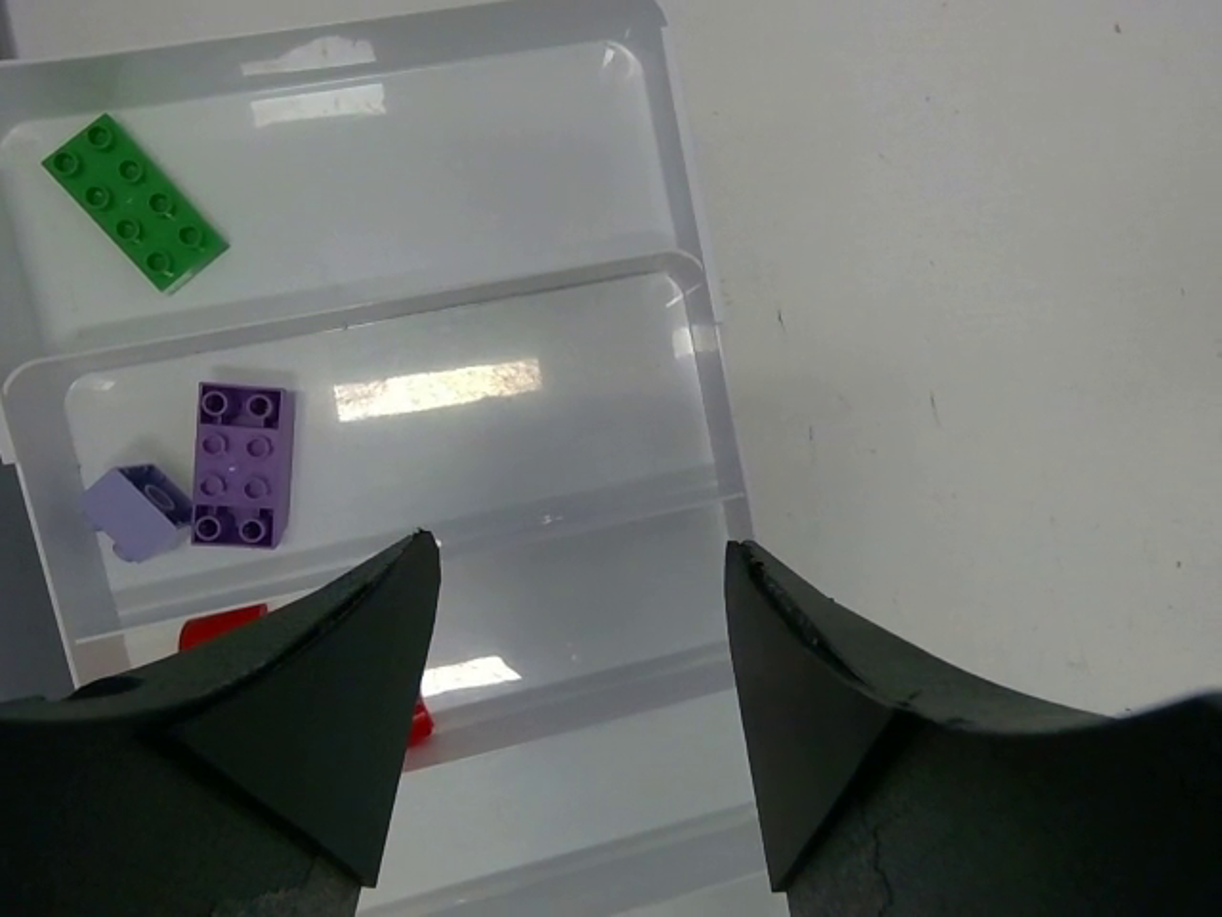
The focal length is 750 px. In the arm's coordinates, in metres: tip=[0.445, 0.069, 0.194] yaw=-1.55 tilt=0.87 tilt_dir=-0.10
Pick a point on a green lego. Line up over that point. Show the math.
Green lego: pixel (134, 176)
Where the gripper would land: (541, 497)
Gap right in the image ~ -0.160 m
Gap up in the image ~ 0.125 m
Image right, in the arm's axes = (cos(yaw), sin(yaw)) = (cos(-1.55), sin(-1.55)) = (0.021, -1.000)
Image up, in the arm's axes = (-sin(yaw), cos(yaw)) = (1.000, 0.021)
Move = gap right * image right + gap up * image up = -0.160 * (0.021, -1.000) + 0.125 * (1.000, 0.021) = (0.122, 0.163) m
New position = tip + move = (0.445, 0.069) + (0.122, 0.163) = (0.567, 0.232) m
Length of the move = sqrt(0.122**2 + 0.163**2) = 0.204 m
Lined up already (within 0.02 m)? 0.204 >= 0.02, so no
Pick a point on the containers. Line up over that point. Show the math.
Containers: pixel (692, 363)
Where the gripper would land: (541, 497)
Gap right in the image ~ 0.067 m
Gap up in the image ~ 0.060 m
Image right, in the arm's axes = (cos(yaw), sin(yaw)) = (cos(-1.55), sin(-1.55)) = (0.021, -1.000)
Image up, in the arm's axes = (-sin(yaw), cos(yaw)) = (1.000, 0.021)
Move = gap right * image right + gap up * image up = 0.067 * (0.021, -1.000) + 0.060 * (1.000, 0.021) = (0.061, -0.066) m
New position = tip + move = (0.445, 0.069) + (0.061, -0.066) = (0.506, 0.003) m
Length of the move = sqrt(0.061**2 + (-0.066)**2) = 0.090 m
Lined up already (within 0.02 m)? 0.090 >= 0.02, so no
